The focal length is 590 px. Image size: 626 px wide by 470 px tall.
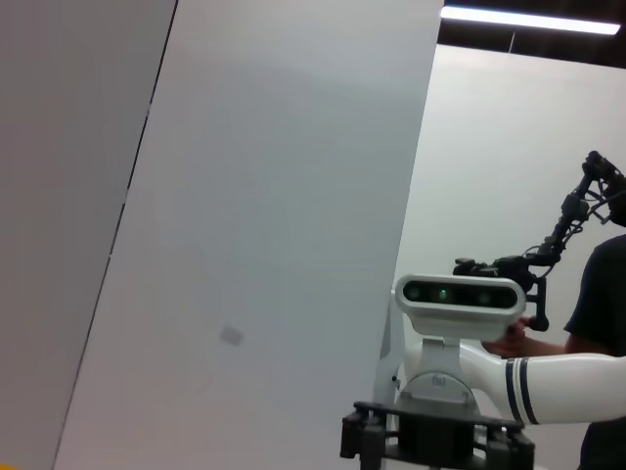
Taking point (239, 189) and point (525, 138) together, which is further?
point (525, 138)

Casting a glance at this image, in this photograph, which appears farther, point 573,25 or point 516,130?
point 573,25

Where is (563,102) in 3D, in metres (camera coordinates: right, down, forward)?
(1.575, -0.830, 3.682)

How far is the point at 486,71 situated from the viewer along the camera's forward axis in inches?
147.24

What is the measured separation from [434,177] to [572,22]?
176.5 centimetres

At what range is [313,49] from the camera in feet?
2.841

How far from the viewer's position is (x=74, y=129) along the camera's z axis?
70.0 centimetres

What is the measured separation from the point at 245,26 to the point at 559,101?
3292 millimetres

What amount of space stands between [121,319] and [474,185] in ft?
10.114

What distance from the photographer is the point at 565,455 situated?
116.35 inches

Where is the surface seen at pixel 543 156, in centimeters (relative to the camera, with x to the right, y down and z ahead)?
(142.8, -49.3, 362.2)

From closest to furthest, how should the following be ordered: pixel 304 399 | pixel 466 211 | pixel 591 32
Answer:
pixel 304 399, pixel 466 211, pixel 591 32

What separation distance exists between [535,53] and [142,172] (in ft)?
13.471

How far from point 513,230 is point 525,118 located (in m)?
0.704

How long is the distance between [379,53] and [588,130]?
3.236m

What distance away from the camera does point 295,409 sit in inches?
31.01

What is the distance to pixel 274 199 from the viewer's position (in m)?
0.835

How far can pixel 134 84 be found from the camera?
2.668 ft

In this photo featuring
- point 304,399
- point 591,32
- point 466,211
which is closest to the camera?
point 304,399

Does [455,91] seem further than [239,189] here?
Yes

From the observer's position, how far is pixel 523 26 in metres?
4.376

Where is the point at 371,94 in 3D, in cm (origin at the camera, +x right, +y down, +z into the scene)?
(9.2, -20.4, 85.0)

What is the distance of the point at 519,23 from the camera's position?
171.95 inches
